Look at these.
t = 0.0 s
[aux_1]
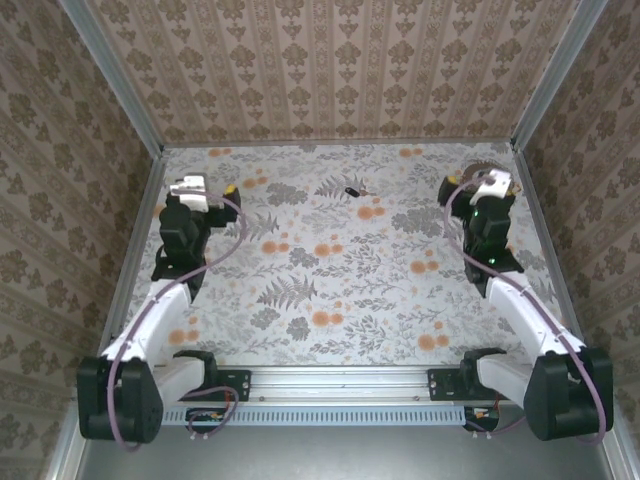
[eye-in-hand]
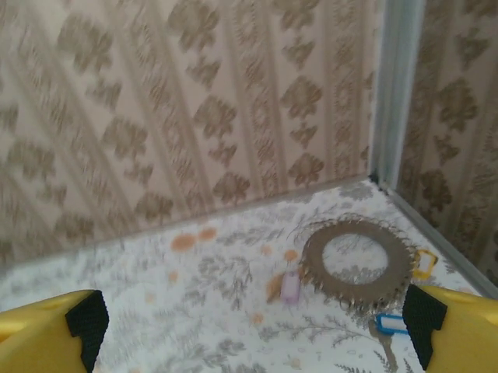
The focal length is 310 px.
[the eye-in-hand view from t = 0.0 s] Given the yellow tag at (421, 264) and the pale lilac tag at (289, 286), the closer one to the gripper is the pale lilac tag.
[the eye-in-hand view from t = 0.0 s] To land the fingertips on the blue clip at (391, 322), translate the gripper 0.155 m right, 0.205 m down and 0.166 m forward.
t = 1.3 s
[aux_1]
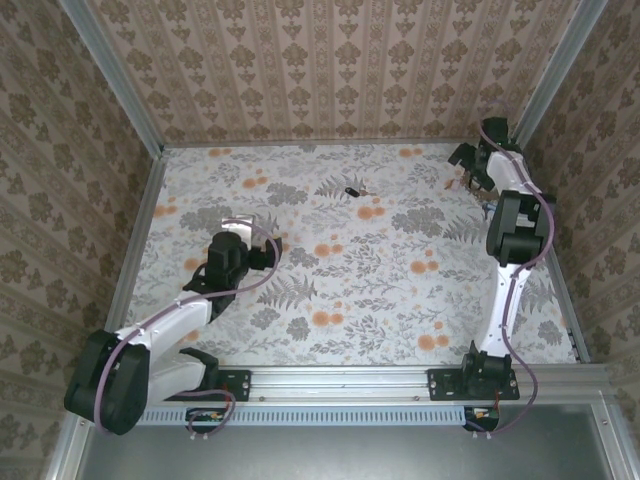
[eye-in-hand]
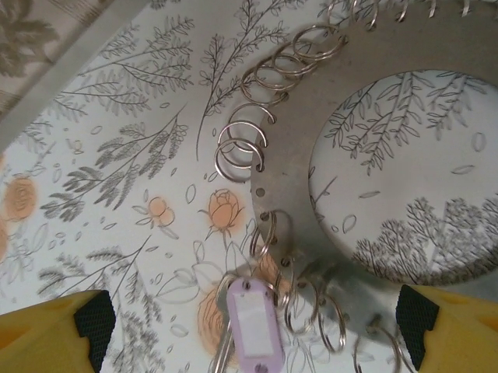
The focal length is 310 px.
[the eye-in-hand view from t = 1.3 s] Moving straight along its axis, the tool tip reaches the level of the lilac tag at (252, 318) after 0.033 m.
